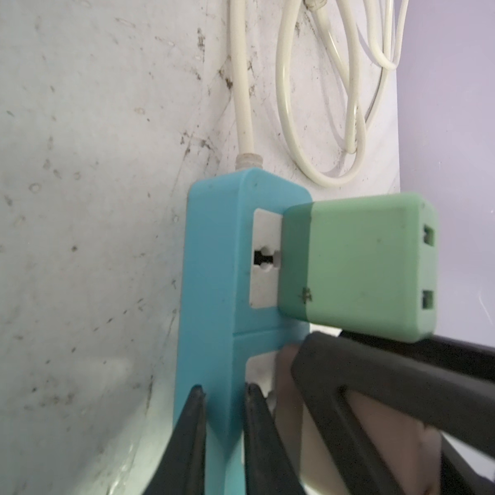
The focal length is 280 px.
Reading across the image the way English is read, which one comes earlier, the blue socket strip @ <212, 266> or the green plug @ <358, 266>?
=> the blue socket strip
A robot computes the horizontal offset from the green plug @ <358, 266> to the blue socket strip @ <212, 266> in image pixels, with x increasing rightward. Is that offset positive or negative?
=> negative
